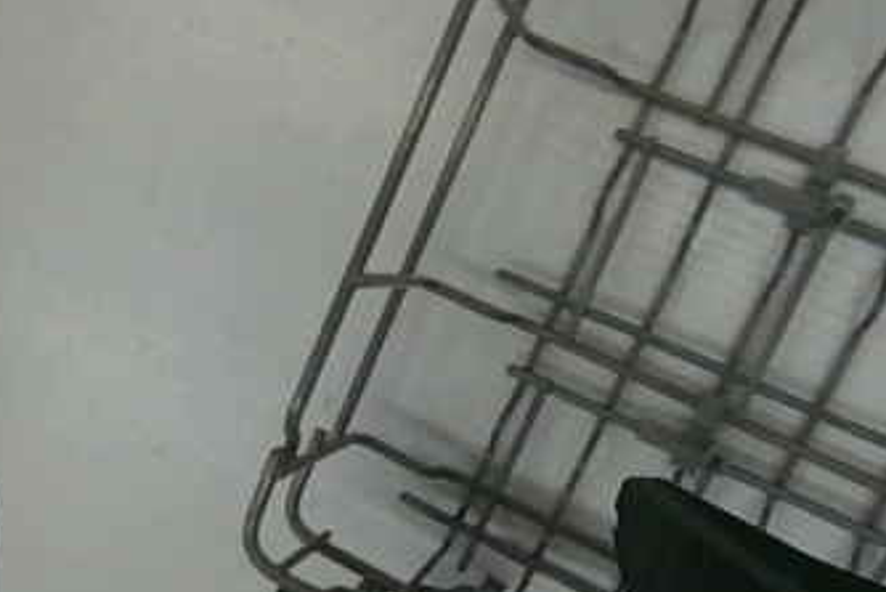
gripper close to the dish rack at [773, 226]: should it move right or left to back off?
left

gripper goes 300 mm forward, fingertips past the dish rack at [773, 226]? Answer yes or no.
yes

